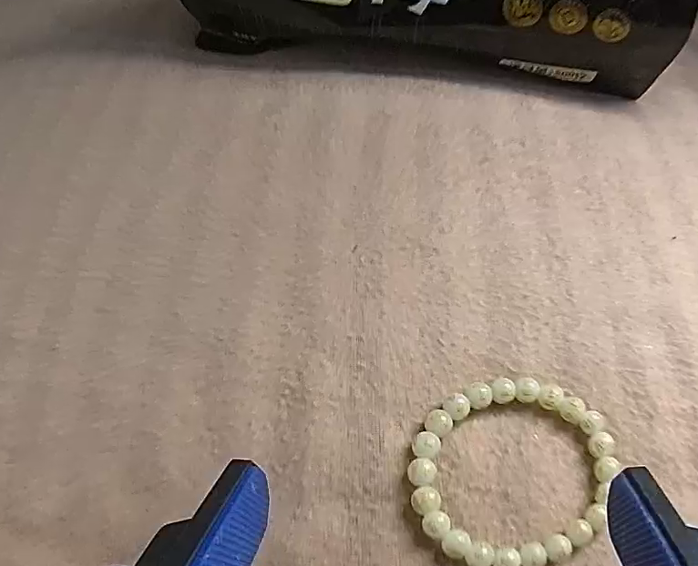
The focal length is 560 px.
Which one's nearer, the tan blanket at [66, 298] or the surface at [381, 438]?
surface at [381, 438]
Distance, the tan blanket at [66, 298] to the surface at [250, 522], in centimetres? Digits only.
11.5
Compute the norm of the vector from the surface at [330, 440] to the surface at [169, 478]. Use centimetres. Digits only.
4.8
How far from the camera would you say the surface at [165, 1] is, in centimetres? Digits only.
28.1
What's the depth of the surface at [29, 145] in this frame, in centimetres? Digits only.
22.0
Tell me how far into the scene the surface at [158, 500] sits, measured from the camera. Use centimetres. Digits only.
14.3
